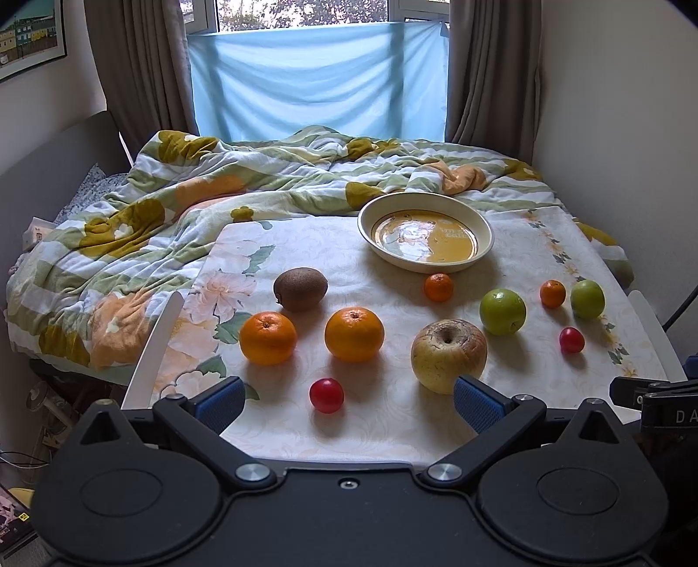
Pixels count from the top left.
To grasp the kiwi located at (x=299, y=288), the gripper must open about 6.1 centimetres.
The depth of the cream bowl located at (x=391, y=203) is 50.9 centimetres.
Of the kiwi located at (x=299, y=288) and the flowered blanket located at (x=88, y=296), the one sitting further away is the flowered blanket.
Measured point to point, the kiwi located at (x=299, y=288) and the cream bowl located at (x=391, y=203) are 24.4 centimetres apart.
